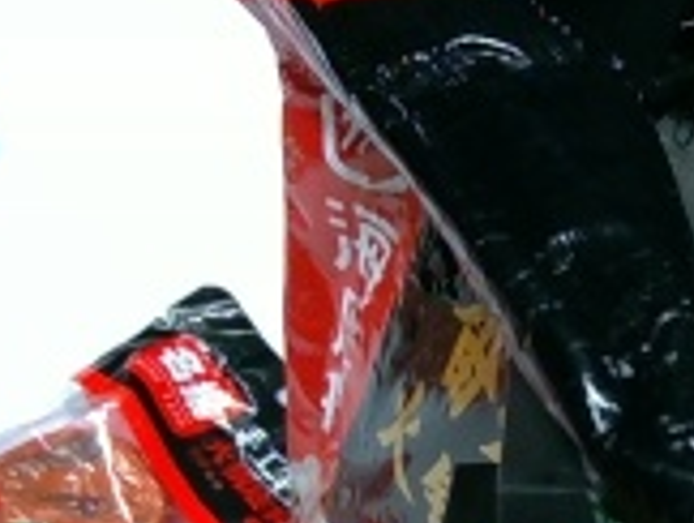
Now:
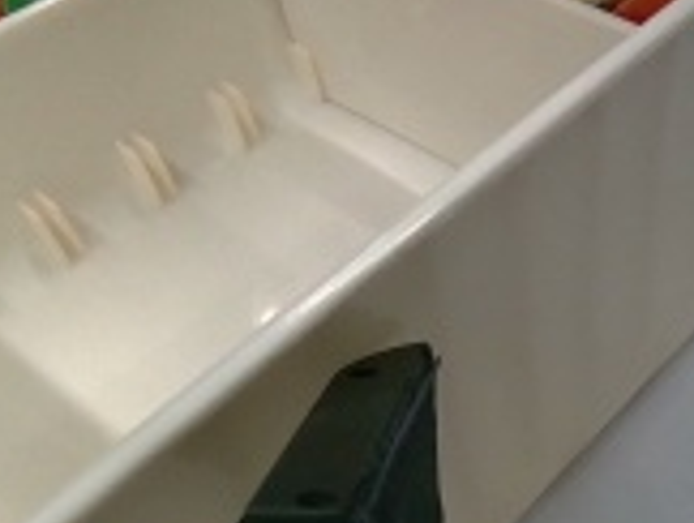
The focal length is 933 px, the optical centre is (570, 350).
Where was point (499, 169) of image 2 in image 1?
out of view
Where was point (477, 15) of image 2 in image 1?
out of view
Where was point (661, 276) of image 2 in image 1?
out of view
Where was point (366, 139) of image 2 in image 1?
out of view
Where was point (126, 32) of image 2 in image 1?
out of view
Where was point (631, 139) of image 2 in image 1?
out of view
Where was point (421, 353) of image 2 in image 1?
on the gripper
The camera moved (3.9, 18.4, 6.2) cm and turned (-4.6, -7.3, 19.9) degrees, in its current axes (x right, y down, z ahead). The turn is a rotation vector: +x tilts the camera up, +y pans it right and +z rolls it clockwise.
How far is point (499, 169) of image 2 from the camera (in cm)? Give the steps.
Match in image 1: out of view, so can't triangulate
Depth by eye: about 9.5 cm
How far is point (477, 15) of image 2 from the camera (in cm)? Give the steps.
Match in image 1: out of view, so can't triangulate
Depth by eye: about 17.9 cm
